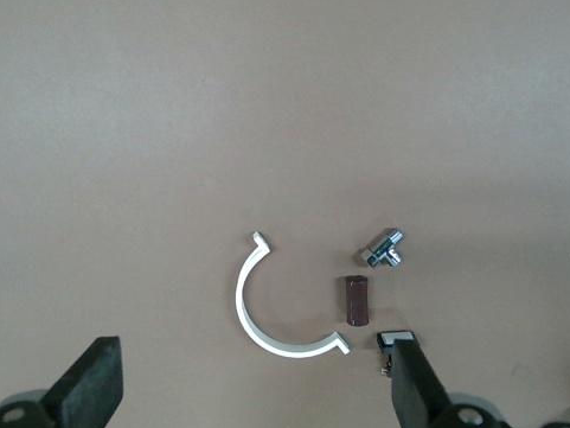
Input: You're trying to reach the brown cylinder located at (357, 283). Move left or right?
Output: right
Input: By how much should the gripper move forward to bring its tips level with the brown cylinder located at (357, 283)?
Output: 16.7 inches
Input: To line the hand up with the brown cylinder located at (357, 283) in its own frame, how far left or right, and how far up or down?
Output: right 4.0 inches, then down 3.8 inches
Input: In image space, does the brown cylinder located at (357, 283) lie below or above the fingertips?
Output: above
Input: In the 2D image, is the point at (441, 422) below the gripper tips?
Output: yes
